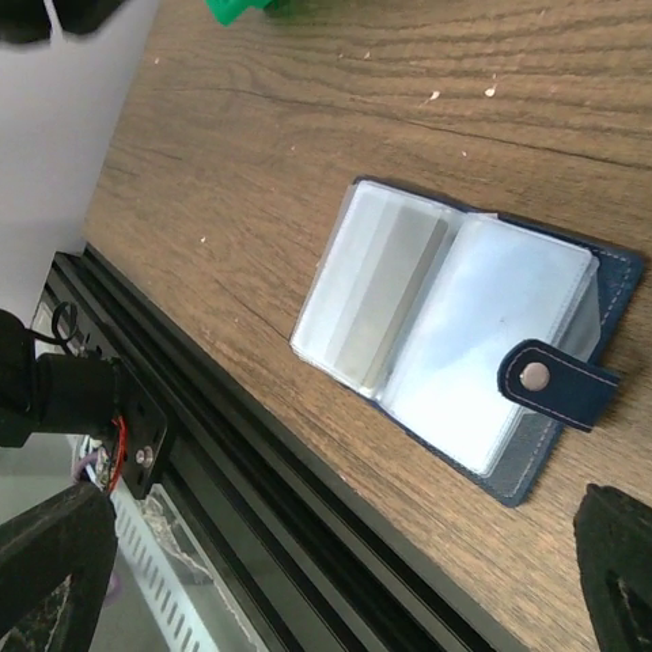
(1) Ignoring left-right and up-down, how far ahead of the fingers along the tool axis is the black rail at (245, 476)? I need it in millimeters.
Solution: 181
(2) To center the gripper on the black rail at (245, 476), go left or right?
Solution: left
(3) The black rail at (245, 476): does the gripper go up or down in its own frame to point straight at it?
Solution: down
